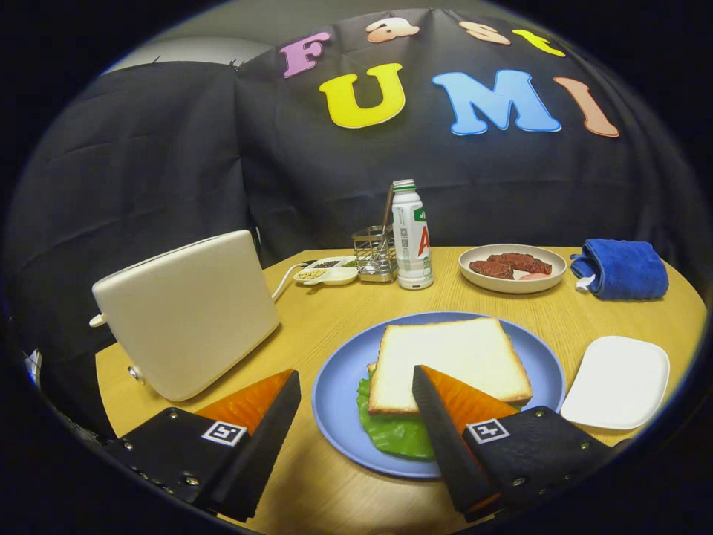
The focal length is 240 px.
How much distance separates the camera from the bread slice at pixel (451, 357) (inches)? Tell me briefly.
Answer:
6.6 inches from the camera.
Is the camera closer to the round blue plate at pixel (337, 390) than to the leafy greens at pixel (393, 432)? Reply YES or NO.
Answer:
NO
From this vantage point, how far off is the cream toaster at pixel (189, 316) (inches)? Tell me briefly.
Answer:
About 7.8 inches.
